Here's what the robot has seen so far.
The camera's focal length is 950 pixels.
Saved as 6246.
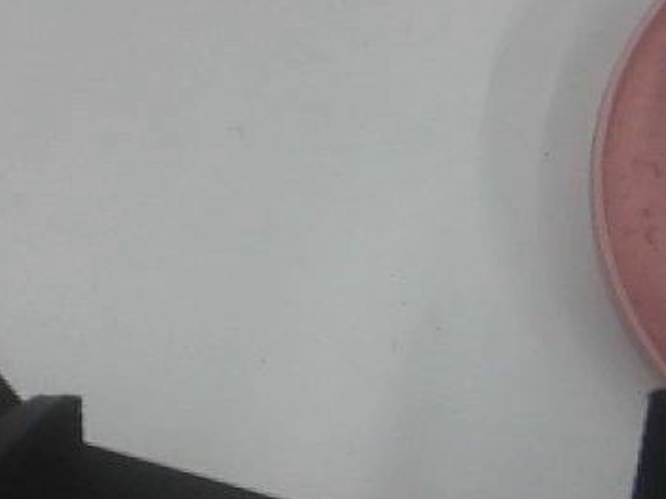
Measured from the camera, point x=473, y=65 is thirty-four centimetres away.
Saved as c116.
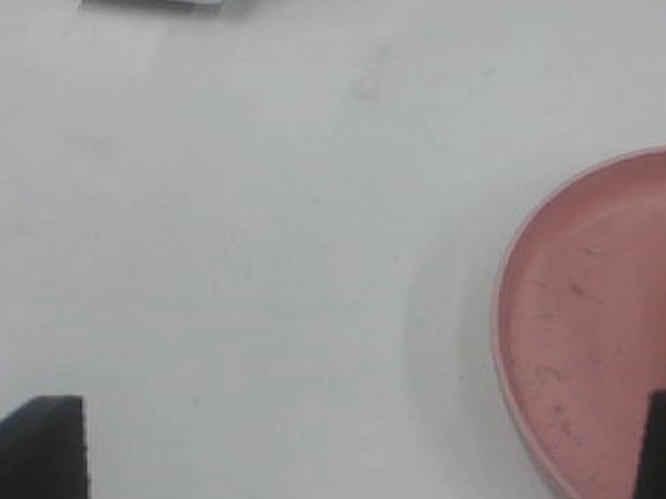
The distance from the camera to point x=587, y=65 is fifty-two centimetres.
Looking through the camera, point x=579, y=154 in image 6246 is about thirty-four centimetres away.
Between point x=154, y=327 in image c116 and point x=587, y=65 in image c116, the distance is twenty-eight centimetres.
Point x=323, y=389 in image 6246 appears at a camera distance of thirty-three centimetres.
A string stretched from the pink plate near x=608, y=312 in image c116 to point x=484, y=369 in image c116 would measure six centimetres.
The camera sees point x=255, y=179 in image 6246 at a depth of thirty-three centimetres.
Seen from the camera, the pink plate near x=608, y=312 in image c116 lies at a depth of forty-one centimetres.
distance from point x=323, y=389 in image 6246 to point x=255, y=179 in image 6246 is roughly eight centimetres
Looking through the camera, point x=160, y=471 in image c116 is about thirty-eight centimetres away.
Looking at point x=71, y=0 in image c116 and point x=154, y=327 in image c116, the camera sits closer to point x=154, y=327 in image c116.
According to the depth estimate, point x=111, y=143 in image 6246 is thirty-three centimetres from the camera.
